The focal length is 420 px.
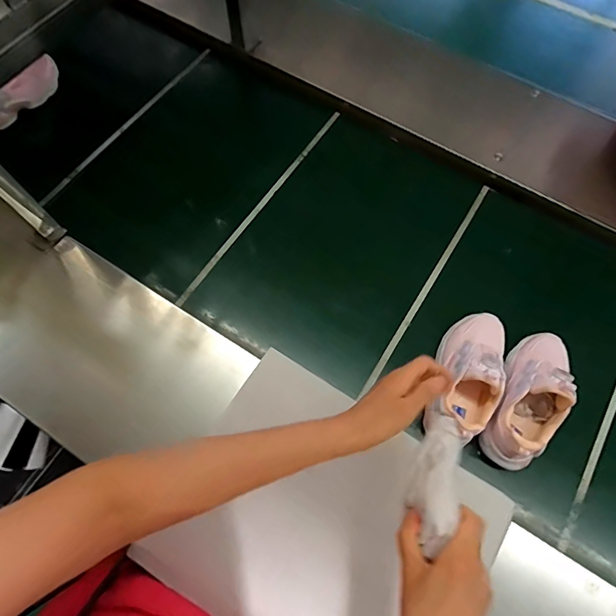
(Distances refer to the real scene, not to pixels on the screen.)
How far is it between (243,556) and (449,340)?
0.397m

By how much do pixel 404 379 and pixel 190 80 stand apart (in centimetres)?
77.5

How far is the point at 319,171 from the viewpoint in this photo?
0.771m

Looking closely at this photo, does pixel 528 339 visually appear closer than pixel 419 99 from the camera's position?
Yes

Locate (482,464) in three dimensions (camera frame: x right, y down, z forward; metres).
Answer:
(0.243, 0.218, 0.587)

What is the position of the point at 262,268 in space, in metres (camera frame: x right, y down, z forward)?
(-0.076, -0.066, 0.708)

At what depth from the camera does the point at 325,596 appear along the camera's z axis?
0.483 m

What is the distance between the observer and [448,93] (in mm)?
1375

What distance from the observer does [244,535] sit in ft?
1.713

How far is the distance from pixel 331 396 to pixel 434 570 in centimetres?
24.1

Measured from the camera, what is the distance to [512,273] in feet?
2.277

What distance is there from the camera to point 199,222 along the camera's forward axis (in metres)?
1.007

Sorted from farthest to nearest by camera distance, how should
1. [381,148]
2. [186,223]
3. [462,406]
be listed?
[186,223] → [381,148] → [462,406]

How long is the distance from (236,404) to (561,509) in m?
0.454

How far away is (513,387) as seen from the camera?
22.42 inches

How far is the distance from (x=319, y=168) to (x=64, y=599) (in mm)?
708

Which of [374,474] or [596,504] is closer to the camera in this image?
[374,474]

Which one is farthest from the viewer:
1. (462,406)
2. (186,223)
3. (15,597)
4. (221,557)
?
(186,223)

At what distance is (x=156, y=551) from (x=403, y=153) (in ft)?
2.426

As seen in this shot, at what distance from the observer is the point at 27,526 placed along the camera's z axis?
28.1cm

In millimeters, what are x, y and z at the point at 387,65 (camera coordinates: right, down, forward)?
(245, -751, 1304)

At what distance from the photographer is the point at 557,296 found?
0.681m
